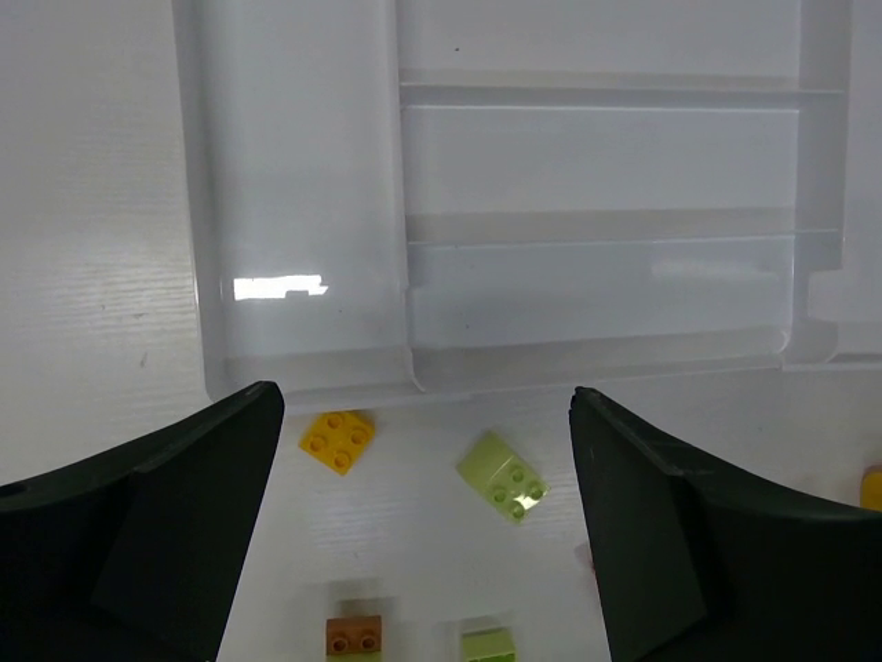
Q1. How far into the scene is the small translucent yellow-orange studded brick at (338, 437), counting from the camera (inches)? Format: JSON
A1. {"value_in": 11.9}

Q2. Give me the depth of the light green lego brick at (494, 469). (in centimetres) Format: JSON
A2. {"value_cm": 32.0}

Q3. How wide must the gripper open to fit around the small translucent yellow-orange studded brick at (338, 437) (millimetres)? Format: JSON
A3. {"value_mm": 31}

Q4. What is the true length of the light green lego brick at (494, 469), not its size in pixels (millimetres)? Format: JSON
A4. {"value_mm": 49}

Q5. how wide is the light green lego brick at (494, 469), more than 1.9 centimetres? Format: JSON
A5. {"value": true}

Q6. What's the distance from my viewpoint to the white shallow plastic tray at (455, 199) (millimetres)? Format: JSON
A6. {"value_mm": 312}

